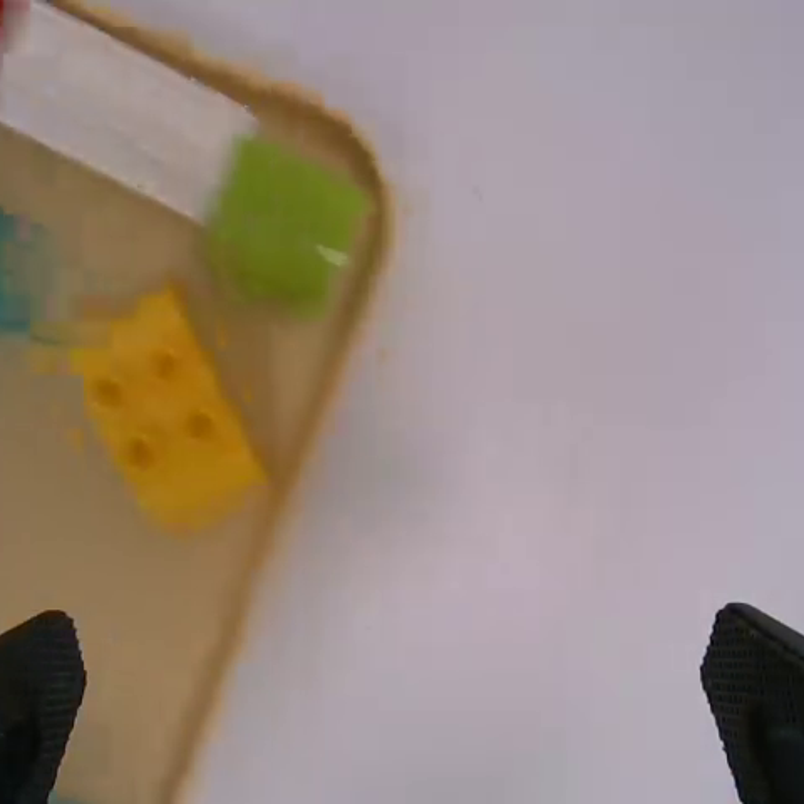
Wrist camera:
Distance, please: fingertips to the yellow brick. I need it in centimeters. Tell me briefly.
Distance is 9.4 cm.

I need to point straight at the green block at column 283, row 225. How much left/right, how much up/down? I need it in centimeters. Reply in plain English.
2.7 cm to the left and 4.3 cm up to line up with the green block at column 283, row 225.

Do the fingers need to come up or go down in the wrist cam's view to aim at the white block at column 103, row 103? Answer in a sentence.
Shift up, then it points at the white block at column 103, row 103.

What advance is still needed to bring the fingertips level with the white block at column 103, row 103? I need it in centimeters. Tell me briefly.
About 11.3 cm along the axis.

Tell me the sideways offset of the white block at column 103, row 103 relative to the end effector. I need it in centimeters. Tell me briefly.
Something like 7.5 cm to the left.

